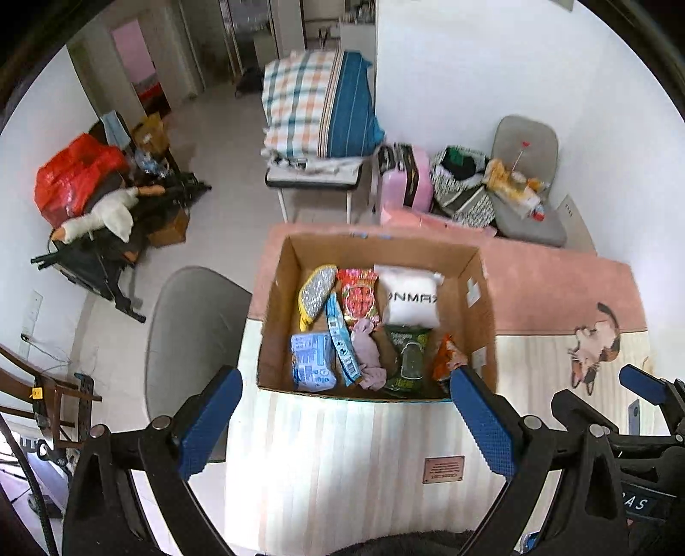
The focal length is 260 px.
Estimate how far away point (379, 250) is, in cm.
44.9
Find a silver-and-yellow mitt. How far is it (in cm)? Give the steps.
Position in the image: (316, 289)
Edges: (300, 289), (325, 301)
Size in the image = √((325 - 300)² + (301 - 289)²) = 28 px
Physical size ≈ 5.0 cm
Depth = focal length × physical size / size in the image = 260 × 5.0 / 28 = 46.4 cm
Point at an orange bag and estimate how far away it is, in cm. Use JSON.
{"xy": [443, 362], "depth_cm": 39.2}
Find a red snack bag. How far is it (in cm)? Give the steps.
Position in the image: (358, 300)
Edges: (340, 298), (375, 297)
Size in the image = √((375 - 340)² + (298 - 297)²) = 35 px
Physical size ≈ 6.0 cm
Depth = focal length × physical size / size in the image = 260 × 6.0 / 35 = 44.6 cm
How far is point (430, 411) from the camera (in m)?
0.401
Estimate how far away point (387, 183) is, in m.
1.017
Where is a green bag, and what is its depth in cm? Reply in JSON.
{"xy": [409, 359], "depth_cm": 38.5}
